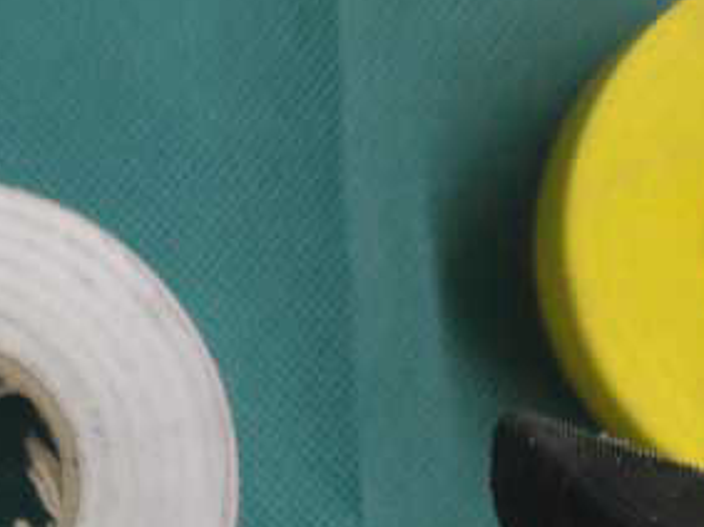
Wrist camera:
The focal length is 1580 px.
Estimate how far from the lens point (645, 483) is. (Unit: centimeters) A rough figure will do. 14
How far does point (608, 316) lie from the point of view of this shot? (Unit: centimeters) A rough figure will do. 20
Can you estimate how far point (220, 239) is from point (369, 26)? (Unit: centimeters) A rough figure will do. 4
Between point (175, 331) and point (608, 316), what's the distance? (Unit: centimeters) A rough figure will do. 5
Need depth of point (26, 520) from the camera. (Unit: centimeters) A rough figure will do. 21
